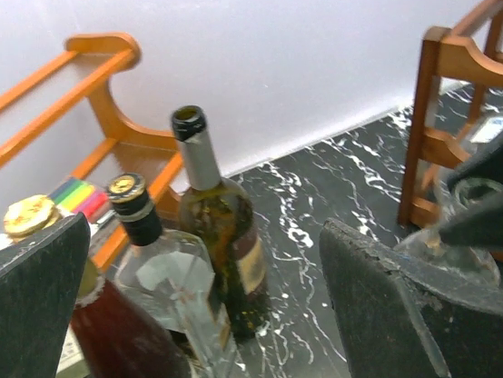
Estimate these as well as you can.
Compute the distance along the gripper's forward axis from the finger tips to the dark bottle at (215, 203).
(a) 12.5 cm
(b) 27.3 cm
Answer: a
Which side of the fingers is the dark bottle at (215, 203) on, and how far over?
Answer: 1.0 cm right.
